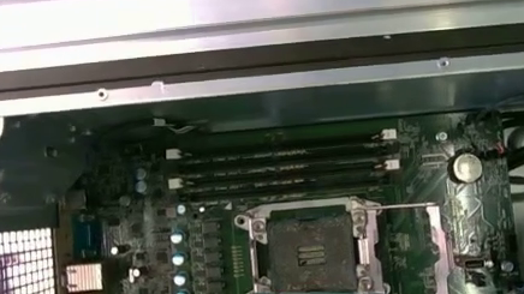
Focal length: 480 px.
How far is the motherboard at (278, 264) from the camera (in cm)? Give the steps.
Actual span ≈ 30.2 cm
Edge pixels: (67, 268), (516, 261)
Span in pixels = sqrt((516 - 67)^2 + (268 - 261)^2) = 449 px
Depth = focal length * actual span / span in pixels = 480 * 30.2 / 449 = 32.3 cm
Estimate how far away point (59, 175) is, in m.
0.271
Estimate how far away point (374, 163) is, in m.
0.332
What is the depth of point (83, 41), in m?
0.363
